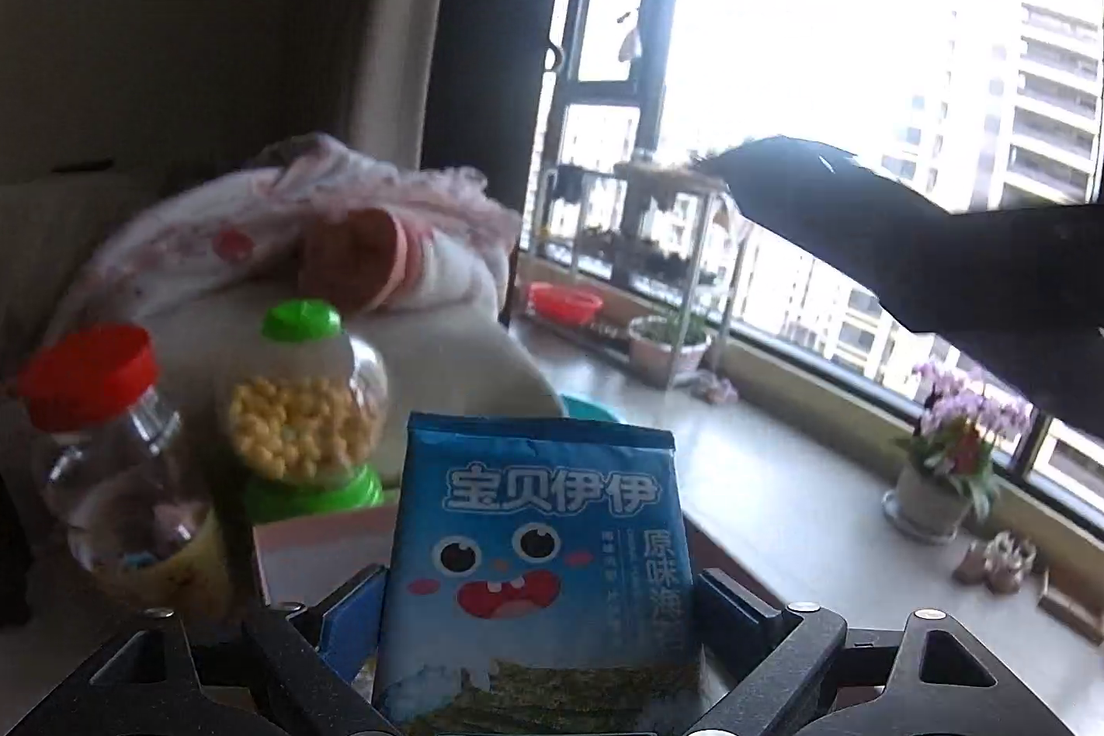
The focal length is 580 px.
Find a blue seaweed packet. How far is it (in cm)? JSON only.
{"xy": [536, 602], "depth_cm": 12.0}
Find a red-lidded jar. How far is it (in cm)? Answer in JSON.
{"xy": [118, 475], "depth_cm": 19.8}
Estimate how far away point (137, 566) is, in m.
0.206
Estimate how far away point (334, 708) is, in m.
0.068
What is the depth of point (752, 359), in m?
2.171
